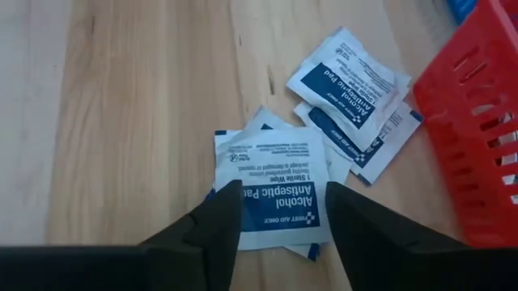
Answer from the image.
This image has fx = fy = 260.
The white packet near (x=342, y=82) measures 4.9 cm across.
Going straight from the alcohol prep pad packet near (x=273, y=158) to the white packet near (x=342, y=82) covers 5.3 cm.
